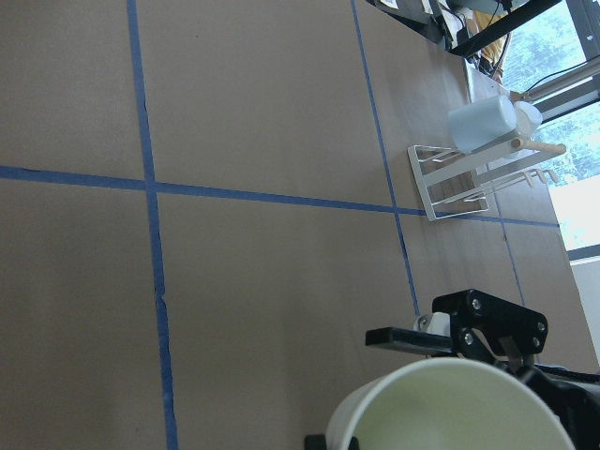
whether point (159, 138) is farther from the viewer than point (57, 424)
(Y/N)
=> Y
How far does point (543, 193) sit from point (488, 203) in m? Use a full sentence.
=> The distance of point (488, 203) from point (543, 193) is about 0.385m.
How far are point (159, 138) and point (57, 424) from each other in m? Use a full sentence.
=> The distance from point (159, 138) to point (57, 424) is 0.257m.
